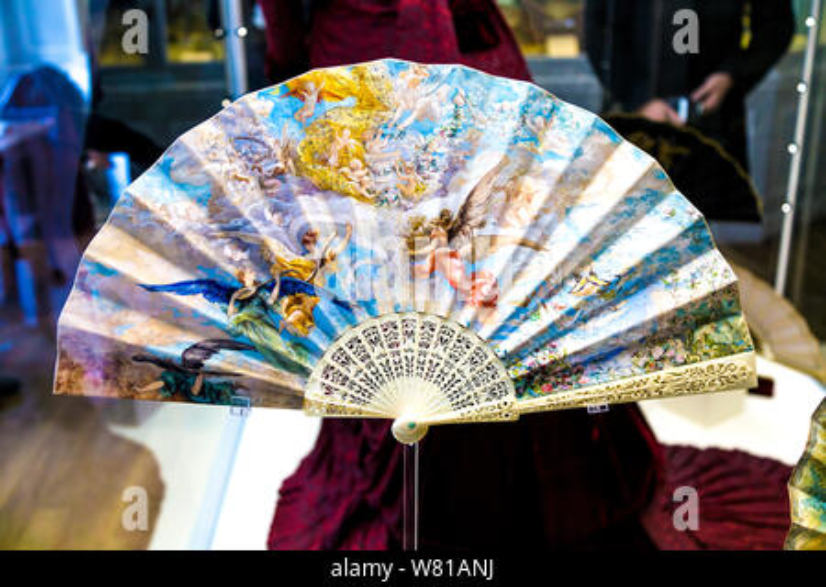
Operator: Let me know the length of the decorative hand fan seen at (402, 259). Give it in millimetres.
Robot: I make the decorative hand fan seen at (402, 259) about 462 millimetres.
